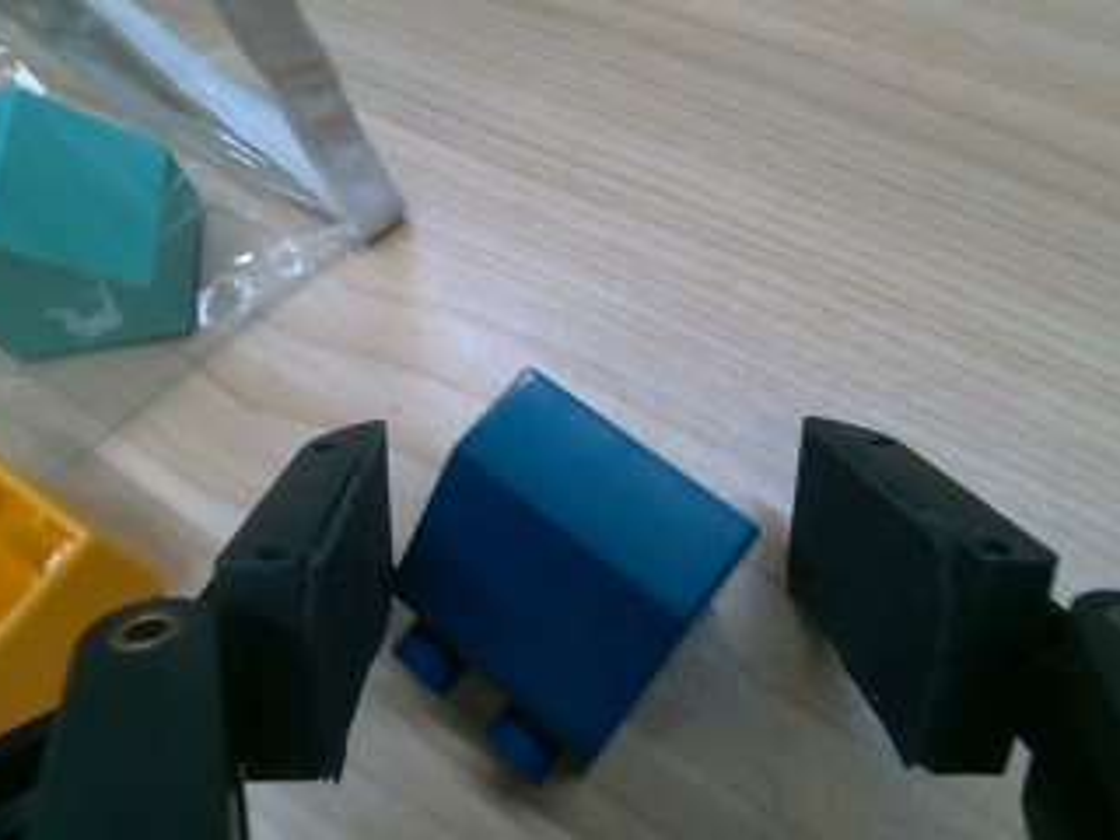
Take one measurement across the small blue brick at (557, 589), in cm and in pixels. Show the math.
Actual span ≈ 3.1 cm
Edges: (431, 498), (660, 664)
Apparent span = √((660 − 431)² + (664 − 498)²) = 283 px
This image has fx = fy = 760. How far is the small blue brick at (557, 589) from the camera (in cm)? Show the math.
Depth = focal length × actual span / apparent span = 760 × 3.1 / 283 = 8.3 cm
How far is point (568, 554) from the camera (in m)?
0.085
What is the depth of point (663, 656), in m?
0.083
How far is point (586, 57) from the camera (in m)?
0.155
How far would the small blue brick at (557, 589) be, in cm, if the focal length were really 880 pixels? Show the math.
Depth = focal length × actual span / apparent span = 880 × 3.1 / 283 = 9.6 cm
